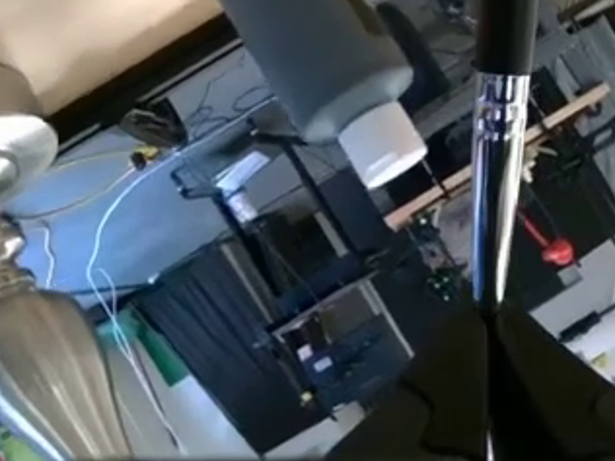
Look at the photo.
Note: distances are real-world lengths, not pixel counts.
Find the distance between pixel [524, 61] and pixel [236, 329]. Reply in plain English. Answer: It comes to 3.87 m.
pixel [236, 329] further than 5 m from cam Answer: no
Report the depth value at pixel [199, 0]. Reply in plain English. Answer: About 0.39 m from the camera.
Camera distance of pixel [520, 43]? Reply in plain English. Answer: It's about 0.08 m away.
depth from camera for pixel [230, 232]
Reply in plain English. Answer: 3.90 m, roughly.
